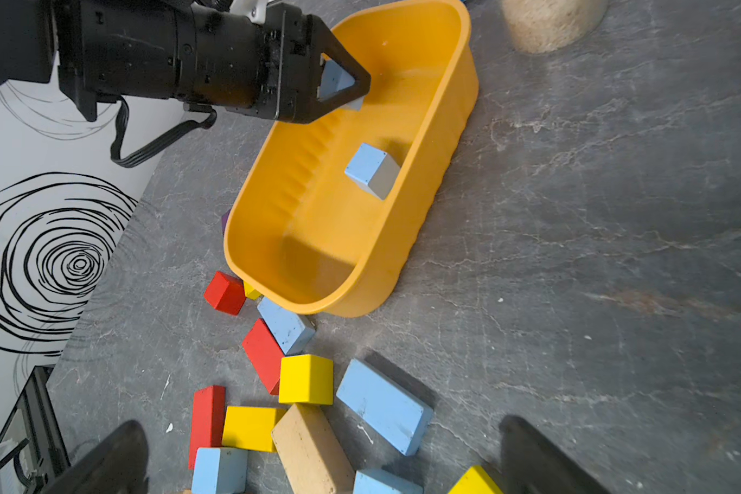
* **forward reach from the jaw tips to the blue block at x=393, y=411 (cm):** 9.4
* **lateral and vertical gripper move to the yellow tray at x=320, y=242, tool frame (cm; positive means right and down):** (-0.4, 7.5)
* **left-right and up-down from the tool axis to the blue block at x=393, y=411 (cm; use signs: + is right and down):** (4.3, 11.1)
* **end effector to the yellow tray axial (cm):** 23.6
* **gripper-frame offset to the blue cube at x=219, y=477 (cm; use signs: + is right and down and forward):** (-7.9, 19.5, 10.6)
